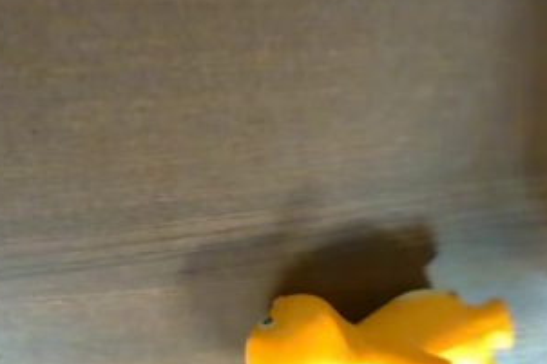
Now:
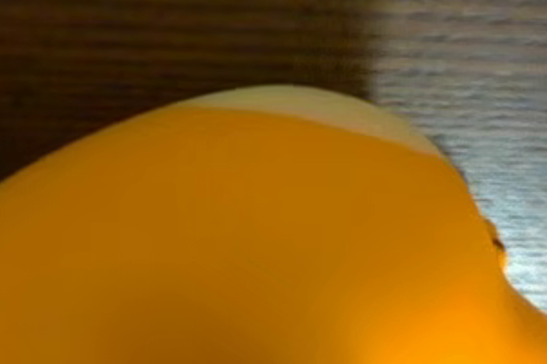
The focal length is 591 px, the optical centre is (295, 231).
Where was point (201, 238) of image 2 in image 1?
[408, 319]
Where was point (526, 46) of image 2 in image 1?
[463, 271]
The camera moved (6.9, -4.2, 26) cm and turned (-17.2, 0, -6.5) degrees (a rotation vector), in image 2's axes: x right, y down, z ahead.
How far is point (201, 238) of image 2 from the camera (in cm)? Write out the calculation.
Same point in image 1: (408, 319)
Lens distortion: small
Without the rotation = (408, 319) rotated by (17.2, 0, 6.5) degrees = (407, 153)
Disparity in x = 407 - 201 = 206 px
Pixels from centre = 407 - 295 = 112 px
Depth = (focal length × move right - pixels from centre × move ahead) / disparity = (591 × 6.9 - 112 × 26) / 206 = (4077.9 - 2912) / 206 = 1165.9 / 206 = 5.7 cm
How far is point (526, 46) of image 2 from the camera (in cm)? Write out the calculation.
Same point in image 1: (463, 271)
Lens distortion: small
Without the rotation = (463, 271) rotated by (17.2, 0, 6.5) degrees = (471, 111)
Disparity in y = 111 - 46 = 65 px
Pixels from centre = 111 - 231 = -120 px
Depth = (focal length × move down - pixels from centre × move ahead) / disparity = (591 × (-4.2) - (-120) × 26) / 65 = (-2482.2 - (-3120)) / 65 = 637.8 / 65 = 9.8 cm
